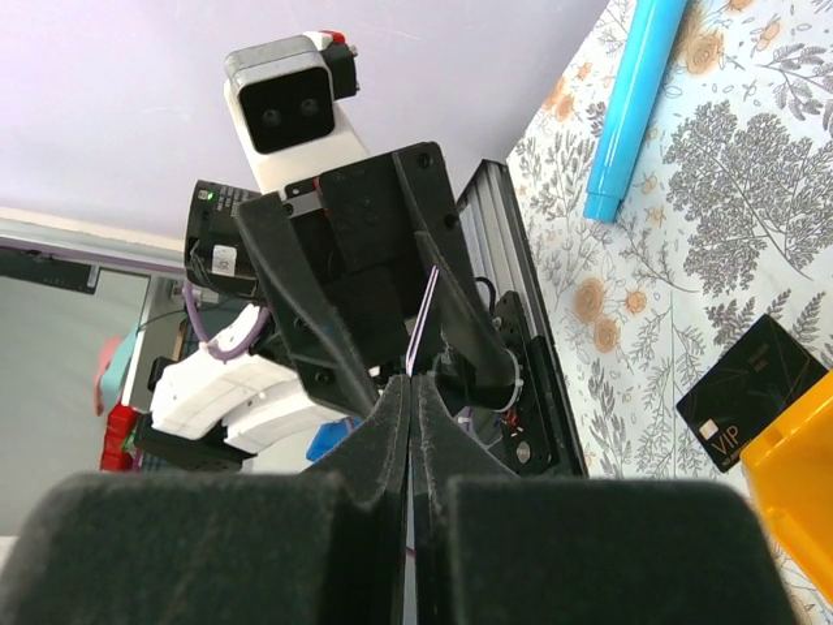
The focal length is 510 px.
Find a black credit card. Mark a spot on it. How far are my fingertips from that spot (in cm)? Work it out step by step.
Where the fingertips would meet: at (412, 385), depth ≈ 14.9 cm
Black credit card: at (764, 371), depth ≈ 29.2 cm
Forward = object depth − fingertip depth = 29.2 − 14.9 = 14.3 cm
Right of the fingertips ≈ 20.2 cm
Down from the fingertips ≈ 1.1 cm
Total distance = √(forward² + right² + down²) = √(14.3² + 20.2² + 1.1²) = 24.8 cm
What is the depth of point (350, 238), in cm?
24.2
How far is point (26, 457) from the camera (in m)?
2.11
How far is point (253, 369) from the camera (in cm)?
41.8
